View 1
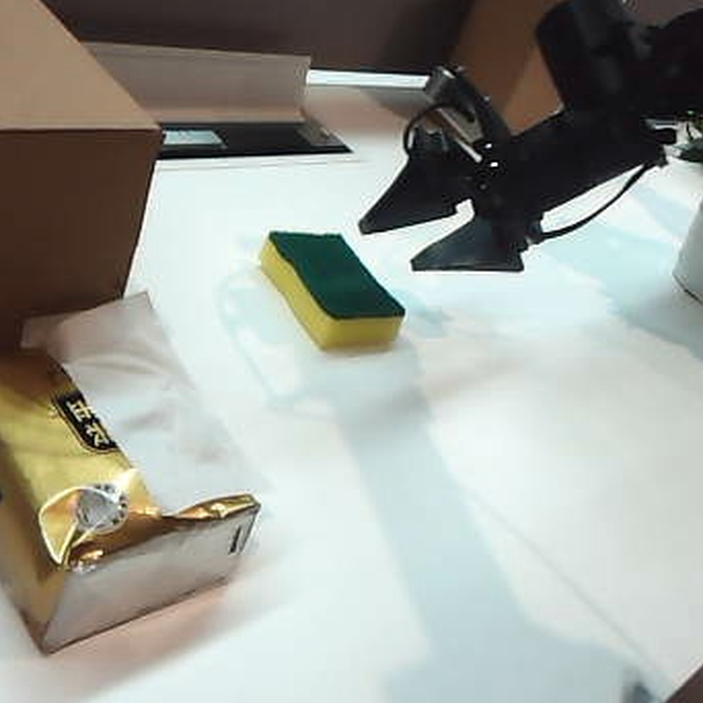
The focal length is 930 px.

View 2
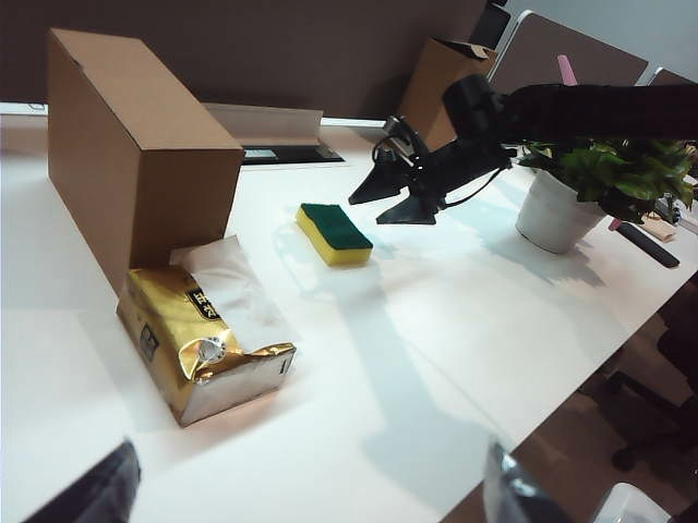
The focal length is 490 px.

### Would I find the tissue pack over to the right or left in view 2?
Left.

